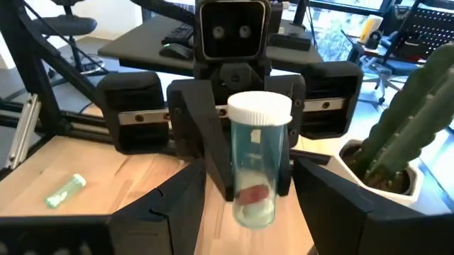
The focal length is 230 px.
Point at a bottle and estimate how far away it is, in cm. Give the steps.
Location: (259, 163)
Edge pixels: (259, 91), (259, 228)
Size in the image = 228 − 91 = 137 px
Real size ≈ 6.3 cm
Distance from the camera = focal length × real size ÷ size in the image = 230 × 6.3 ÷ 137 = 10.6 cm
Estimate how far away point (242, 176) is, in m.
0.101
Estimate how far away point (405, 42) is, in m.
1.670
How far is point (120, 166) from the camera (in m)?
0.481
